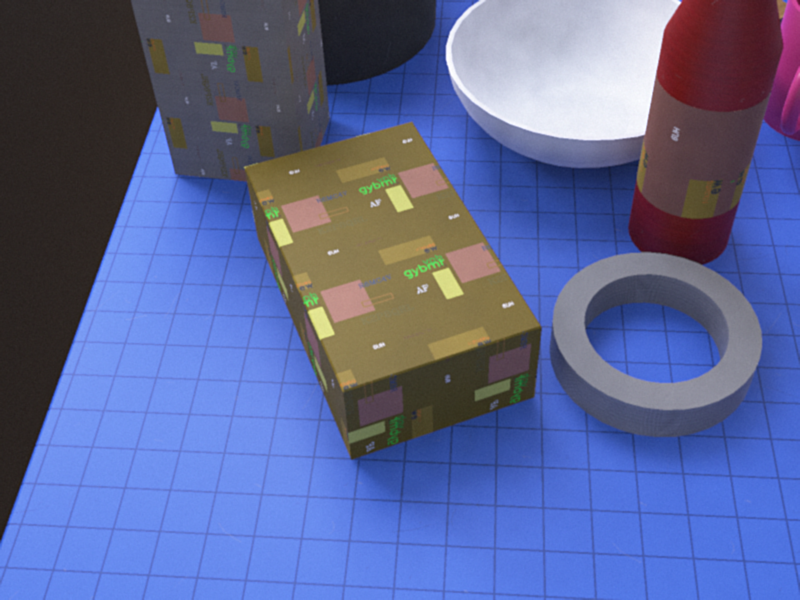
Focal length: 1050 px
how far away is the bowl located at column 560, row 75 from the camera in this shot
74.0 cm

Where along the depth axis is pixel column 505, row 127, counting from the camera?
63.3 cm

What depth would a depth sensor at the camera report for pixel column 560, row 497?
52.2 cm

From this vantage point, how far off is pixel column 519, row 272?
62.4 cm

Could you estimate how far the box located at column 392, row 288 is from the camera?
53.8 cm

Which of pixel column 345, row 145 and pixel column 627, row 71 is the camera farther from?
Pixel column 627, row 71

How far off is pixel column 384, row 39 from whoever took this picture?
73.6 cm

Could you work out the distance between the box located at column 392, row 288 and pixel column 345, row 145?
11.7 cm

